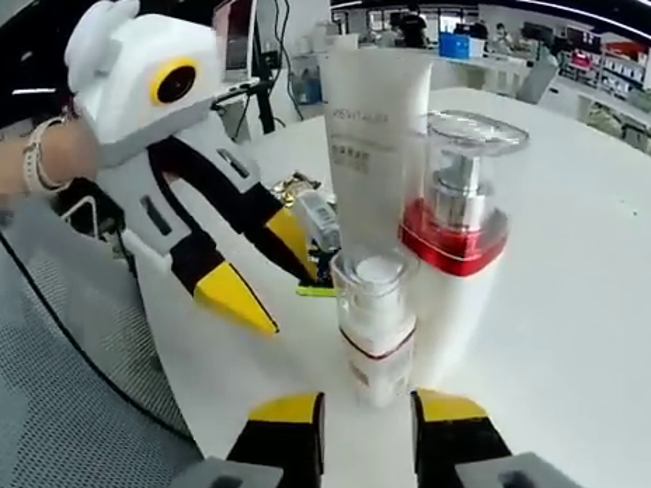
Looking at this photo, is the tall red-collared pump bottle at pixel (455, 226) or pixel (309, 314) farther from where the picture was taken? Pixel (309, 314) lies farther out.
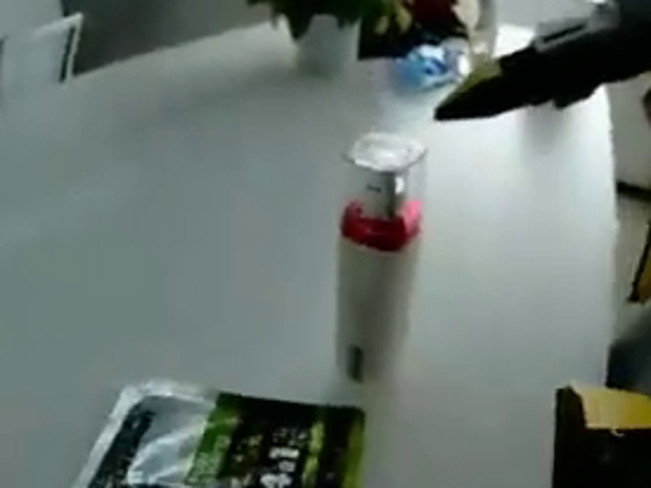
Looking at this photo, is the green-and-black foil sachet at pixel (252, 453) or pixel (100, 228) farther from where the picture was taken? Pixel (100, 228) lies farther out.
